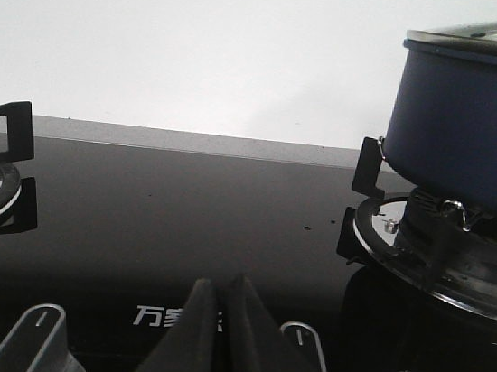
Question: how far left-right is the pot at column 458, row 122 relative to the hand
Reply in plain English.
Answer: Just about 135 mm right.

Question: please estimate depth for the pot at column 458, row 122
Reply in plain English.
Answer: Around 254 mm.

